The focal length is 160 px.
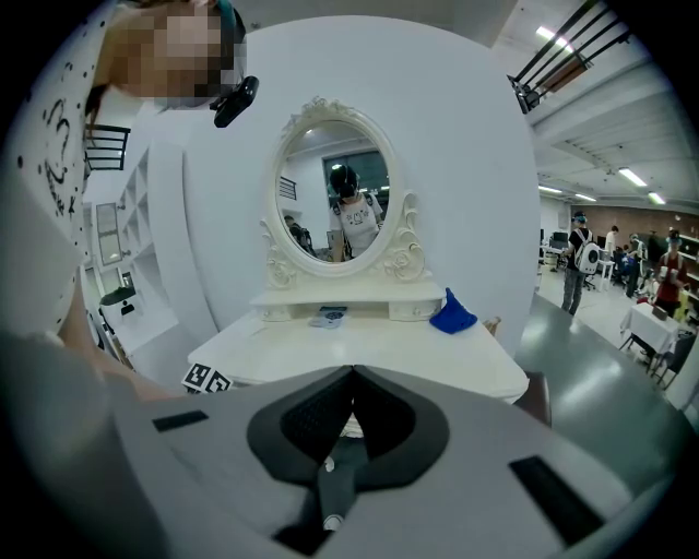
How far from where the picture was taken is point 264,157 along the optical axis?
571mm

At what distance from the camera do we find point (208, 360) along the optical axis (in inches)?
16.15

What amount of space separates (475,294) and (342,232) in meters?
0.590

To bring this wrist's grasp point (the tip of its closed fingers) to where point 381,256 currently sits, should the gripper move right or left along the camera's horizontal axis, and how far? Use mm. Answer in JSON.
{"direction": "right", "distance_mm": 115}

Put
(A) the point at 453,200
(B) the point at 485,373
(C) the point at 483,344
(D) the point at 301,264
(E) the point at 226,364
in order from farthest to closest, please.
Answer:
(D) the point at 301,264 → (A) the point at 453,200 → (E) the point at 226,364 → (C) the point at 483,344 → (B) the point at 485,373

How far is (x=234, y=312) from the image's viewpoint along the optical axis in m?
0.887

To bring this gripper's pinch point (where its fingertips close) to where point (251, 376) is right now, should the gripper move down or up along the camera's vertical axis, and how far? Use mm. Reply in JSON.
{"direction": "down", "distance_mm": 190}

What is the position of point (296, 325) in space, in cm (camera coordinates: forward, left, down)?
(58.5, 20.6, 16.0)

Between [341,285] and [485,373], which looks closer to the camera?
[485,373]

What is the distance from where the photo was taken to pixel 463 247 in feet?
1.773

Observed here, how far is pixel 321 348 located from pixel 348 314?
0.643 ft

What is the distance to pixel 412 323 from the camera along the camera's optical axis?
0.510 m

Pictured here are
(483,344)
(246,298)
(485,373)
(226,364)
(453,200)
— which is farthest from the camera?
(246,298)

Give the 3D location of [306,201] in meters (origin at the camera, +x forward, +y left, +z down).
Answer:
(0.612, 0.184, -0.327)

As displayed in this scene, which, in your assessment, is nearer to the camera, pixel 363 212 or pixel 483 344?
pixel 483 344

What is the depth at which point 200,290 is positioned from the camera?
88.5cm

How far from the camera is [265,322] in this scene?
0.631 meters

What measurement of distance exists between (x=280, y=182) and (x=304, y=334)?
24.10 inches

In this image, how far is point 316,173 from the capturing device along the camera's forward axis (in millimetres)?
569

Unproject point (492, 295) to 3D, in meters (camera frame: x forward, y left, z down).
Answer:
(0.567, -0.581, 0.052)

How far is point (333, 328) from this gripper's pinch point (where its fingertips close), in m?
0.454

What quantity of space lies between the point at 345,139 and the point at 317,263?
1.634 feet

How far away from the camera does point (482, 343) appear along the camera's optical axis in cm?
36.0

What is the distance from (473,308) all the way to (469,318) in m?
0.245

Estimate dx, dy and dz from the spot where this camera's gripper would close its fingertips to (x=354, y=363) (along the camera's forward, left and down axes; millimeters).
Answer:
(277, -12, 145)

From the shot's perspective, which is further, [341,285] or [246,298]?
[246,298]

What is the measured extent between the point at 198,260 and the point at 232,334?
0.688 m
